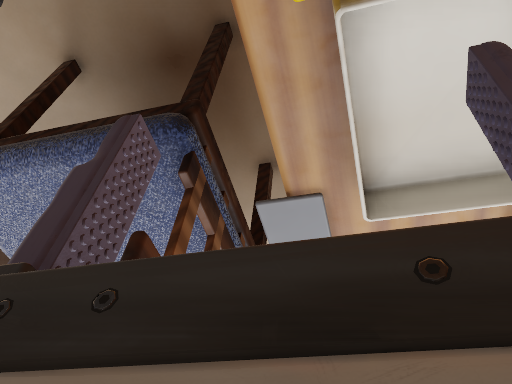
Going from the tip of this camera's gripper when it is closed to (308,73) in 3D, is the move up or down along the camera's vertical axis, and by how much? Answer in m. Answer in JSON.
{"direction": "up", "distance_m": 0.080}

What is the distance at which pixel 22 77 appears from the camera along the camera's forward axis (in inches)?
49.62

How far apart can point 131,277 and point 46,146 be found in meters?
0.752

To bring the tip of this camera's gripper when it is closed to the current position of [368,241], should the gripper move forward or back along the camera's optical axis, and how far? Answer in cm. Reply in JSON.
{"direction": "back", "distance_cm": 8.5}

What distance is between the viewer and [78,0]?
110.0 centimetres

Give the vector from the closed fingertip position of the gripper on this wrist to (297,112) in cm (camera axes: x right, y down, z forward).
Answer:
(2.7, -4.9, 27.3)

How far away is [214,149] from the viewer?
800mm

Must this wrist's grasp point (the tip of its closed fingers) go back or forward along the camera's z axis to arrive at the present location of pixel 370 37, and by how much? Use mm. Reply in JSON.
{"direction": "forward", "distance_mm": 215}

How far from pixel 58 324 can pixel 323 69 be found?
36.2cm

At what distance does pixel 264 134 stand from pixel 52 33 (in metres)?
0.655

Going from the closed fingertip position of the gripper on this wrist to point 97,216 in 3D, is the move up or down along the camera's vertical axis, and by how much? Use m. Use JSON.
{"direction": "down", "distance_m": 0.037}

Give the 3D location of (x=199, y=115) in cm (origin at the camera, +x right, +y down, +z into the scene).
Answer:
(-9.9, -13.4, 74.6)

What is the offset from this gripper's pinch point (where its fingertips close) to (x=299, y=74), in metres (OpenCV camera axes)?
(0.027, -0.080, 0.247)

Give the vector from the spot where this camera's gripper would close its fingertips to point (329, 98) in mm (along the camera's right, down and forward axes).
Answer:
(57, -60, 260)

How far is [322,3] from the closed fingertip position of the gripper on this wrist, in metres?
0.244

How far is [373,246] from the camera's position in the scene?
0.208ft

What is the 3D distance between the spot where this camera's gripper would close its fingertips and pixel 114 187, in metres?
0.067

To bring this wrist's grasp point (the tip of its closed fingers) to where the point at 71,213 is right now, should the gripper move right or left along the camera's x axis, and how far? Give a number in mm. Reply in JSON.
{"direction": "left", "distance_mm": 64}

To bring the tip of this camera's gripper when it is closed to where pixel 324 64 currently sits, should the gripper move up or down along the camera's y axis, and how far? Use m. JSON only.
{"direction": "up", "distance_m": 0.087}

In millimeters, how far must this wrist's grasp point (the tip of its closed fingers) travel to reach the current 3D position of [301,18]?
246
